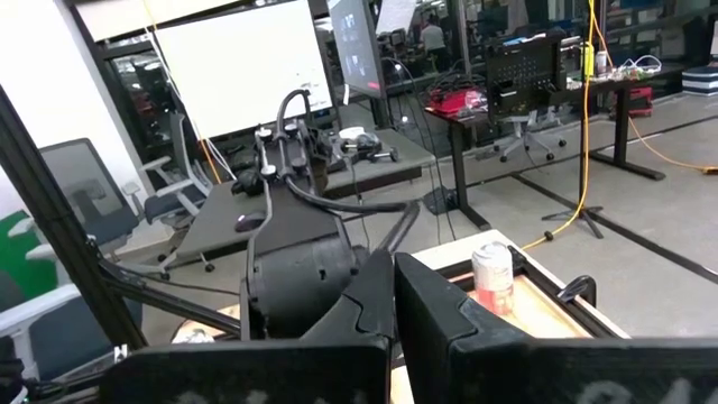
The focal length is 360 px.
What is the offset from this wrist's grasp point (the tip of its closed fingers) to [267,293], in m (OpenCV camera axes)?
(-0.065, 0.032, 0.092)

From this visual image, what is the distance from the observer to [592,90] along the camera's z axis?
93.16 inches

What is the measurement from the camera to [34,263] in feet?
5.614

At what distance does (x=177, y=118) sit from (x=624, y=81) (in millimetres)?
3205

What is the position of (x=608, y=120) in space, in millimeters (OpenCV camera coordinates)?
(2612, -873, 3885)

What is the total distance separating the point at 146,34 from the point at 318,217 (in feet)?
11.985

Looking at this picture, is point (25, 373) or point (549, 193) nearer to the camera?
point (25, 373)

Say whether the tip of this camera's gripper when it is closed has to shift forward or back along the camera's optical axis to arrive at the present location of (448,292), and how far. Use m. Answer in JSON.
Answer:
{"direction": "back", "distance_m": 0.033}

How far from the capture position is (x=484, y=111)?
92.83 inches

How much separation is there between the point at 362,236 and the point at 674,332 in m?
1.847

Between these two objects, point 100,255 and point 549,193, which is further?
point 549,193

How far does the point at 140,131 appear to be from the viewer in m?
3.311

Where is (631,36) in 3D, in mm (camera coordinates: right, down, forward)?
(2875, -1794, 3907)

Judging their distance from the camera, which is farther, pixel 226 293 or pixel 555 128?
pixel 555 128

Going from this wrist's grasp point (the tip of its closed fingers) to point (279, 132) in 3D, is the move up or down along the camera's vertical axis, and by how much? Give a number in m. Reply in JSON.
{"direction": "up", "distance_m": 0.085}

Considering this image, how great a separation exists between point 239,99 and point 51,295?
7.223ft

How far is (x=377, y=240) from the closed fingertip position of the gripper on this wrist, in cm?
254.9

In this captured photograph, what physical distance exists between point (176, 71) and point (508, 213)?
110.59 inches

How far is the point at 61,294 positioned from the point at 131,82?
267.3 cm

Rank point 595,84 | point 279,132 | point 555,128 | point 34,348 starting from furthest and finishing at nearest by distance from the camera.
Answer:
point 555,128
point 595,84
point 34,348
point 279,132

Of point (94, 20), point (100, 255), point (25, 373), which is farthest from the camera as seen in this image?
point (94, 20)

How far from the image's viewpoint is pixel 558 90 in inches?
87.74

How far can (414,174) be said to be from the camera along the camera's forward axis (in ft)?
3.532

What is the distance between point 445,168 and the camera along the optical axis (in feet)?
11.680

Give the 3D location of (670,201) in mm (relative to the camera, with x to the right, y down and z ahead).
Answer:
(2021, -1, 2391)

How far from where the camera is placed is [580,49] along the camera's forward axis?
2.346 m

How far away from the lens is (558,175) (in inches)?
121.52
